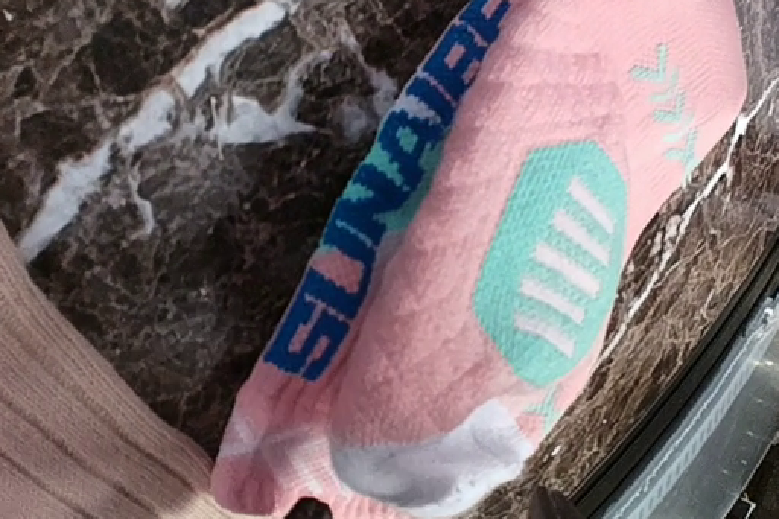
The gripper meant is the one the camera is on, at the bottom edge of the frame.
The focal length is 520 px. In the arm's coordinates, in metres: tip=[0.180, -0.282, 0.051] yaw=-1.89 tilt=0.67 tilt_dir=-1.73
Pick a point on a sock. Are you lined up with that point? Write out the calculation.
Sock: at (609, 85)
Where the gripper would land if lowered vertically: (429, 515)
Error right in the picture ≈ 0.056 m
Error up in the picture ≈ 0.079 m
Picture right, in the arm's axes = (cos(yaw), sin(yaw)) = (cos(-1.89), sin(-1.89)) = (-0.314, -0.949)
Picture up, in the arm's axes = (-sin(yaw), cos(yaw)) = (0.949, -0.314)
Move = error right · picture right + error up · picture up = 0.056 · (-0.314, -0.949) + 0.079 · (0.949, -0.314) = (0.057, -0.078) m
Goal = tip + move = (0.180, -0.282) + (0.057, -0.078) = (0.237, -0.360) m
Distance to move = √(0.057² + (-0.078)²) = 0.097 m
Lined up (within 0.02 m)? 0.097 ≥ 0.02, so no
